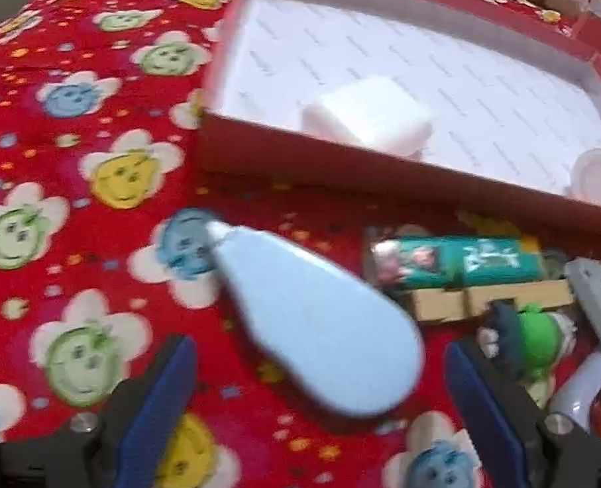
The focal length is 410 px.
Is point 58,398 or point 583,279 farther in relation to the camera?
point 583,279

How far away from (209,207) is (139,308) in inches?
1.83

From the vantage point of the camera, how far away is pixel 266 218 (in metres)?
0.15

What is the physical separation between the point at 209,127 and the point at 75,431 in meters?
0.10

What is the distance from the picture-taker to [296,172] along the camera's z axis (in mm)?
154

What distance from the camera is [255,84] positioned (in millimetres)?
187

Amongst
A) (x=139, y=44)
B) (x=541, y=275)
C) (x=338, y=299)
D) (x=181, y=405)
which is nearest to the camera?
(x=181, y=405)

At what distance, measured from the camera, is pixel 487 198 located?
0.16 m

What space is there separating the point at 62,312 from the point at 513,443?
13.8 cm

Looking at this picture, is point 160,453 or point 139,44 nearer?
point 160,453

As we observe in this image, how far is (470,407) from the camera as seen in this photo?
0.307 feet

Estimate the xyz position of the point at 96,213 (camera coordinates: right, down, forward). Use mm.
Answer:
(-78, -11, 141)

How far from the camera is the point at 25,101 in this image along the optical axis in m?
0.16

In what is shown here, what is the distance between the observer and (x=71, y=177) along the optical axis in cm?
14.6

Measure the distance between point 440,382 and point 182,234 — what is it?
107mm

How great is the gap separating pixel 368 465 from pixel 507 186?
0.380ft

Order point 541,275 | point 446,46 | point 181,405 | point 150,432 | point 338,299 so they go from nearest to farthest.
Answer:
point 150,432 → point 181,405 → point 338,299 → point 541,275 → point 446,46

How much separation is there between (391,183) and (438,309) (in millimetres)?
52

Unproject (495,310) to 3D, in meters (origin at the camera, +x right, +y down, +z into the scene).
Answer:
(0.069, 0.024, 0.131)

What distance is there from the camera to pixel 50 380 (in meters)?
0.11

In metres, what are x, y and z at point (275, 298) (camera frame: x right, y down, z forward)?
(-0.008, 0.017, 0.126)

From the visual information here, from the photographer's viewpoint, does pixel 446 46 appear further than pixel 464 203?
Yes

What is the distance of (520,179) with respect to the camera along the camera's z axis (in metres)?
0.19
